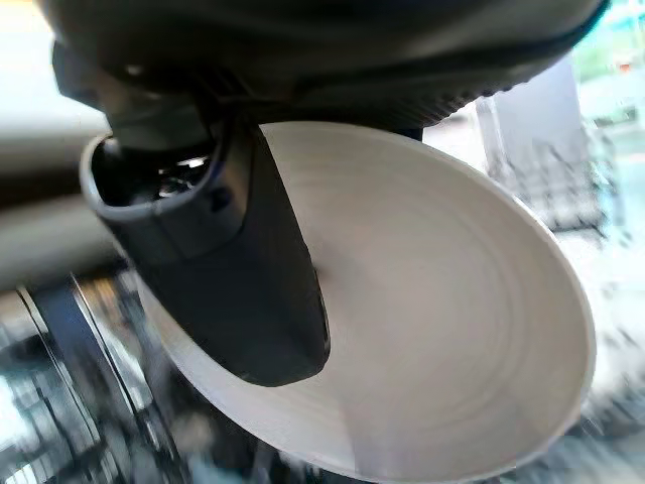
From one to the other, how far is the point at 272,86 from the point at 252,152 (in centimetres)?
1.3

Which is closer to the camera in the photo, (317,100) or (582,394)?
(317,100)

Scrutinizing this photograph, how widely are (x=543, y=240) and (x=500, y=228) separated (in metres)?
0.013

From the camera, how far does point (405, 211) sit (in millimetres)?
107

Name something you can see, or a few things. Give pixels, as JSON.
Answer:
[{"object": "white plate", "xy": [442, 333]}]

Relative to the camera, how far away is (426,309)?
139 millimetres

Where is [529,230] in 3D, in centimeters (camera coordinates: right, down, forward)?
(6.4, -0.7, 9.5)

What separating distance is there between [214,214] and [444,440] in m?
0.153

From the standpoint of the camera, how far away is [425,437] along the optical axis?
14.9 centimetres

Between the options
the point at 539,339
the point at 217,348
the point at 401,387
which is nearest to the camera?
the point at 217,348

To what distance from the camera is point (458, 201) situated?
94 mm

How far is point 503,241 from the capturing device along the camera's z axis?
3.97 inches

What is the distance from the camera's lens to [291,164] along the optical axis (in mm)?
102

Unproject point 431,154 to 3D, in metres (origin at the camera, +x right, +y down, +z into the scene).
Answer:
(0.030, -0.027, 0.084)

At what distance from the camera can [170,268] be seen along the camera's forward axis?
0.198 feet

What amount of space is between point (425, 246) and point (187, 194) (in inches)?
3.64

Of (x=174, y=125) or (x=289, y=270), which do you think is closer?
(x=174, y=125)

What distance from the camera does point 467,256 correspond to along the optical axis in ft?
0.369
